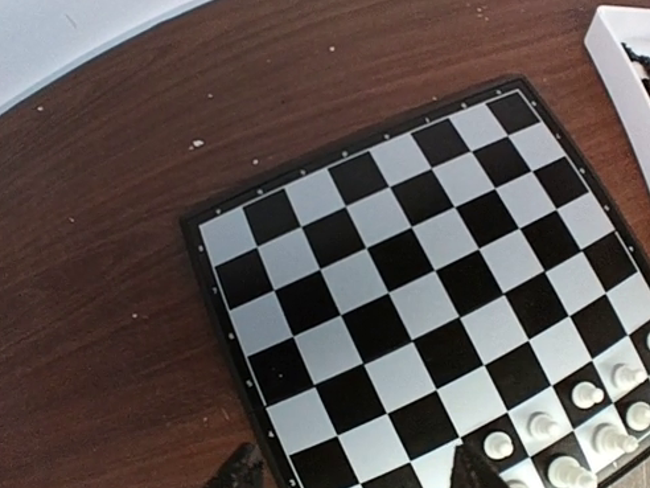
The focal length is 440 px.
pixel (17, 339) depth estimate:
30.8 cm
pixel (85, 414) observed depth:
28.0 cm
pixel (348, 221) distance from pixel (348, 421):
12.3 cm
